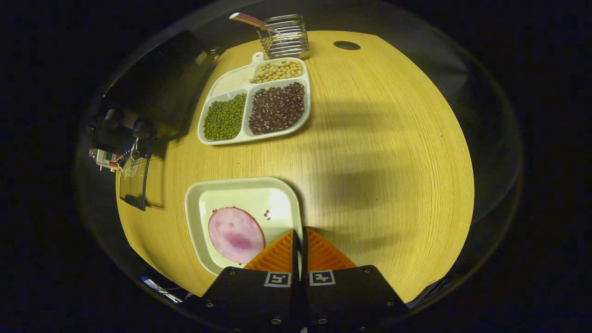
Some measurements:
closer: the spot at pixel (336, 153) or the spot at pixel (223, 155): the spot at pixel (336, 153)
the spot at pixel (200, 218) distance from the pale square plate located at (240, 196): 7.6 cm
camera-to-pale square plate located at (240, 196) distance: 15.0 cm
